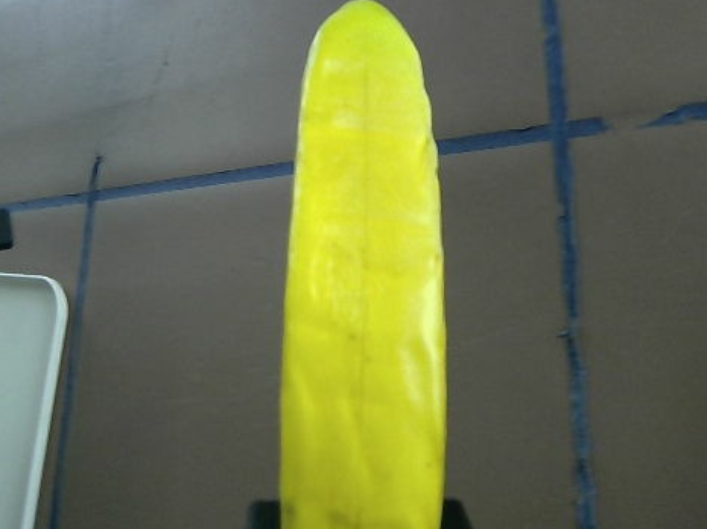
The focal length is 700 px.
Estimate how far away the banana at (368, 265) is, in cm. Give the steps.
Real size ≈ 2.7 cm
Edge pixels: (290, 264), (442, 267)
Size in the image = sqrt((442 - 290)^2 + (267 - 264)^2) = 152 px
Depth = focal length * real size / size in the image = 700 * 2.7 / 152 = 12.4 cm
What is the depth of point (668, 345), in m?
0.338
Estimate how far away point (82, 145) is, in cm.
64.4
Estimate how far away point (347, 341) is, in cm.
11.9
